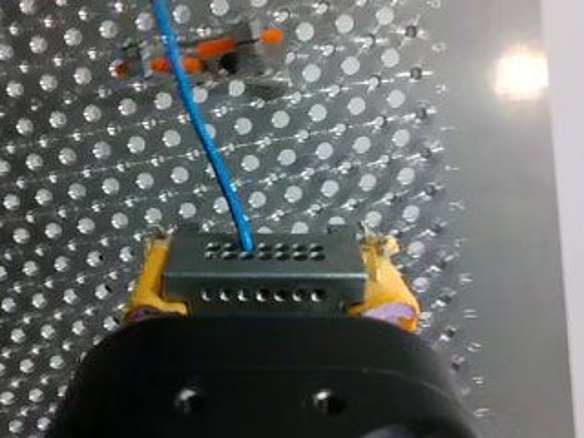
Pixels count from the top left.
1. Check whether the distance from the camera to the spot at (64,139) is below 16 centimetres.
No.
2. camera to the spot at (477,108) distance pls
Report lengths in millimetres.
The spot at (477,108) sits about 309 millimetres away.
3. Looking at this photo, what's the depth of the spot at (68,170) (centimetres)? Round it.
Roughly 31 centimetres from the viewpoint.
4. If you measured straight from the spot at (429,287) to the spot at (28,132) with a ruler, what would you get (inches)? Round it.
10 inches
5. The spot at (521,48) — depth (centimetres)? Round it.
30 centimetres or so.
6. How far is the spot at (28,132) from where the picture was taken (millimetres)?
Looks like 307 millimetres.
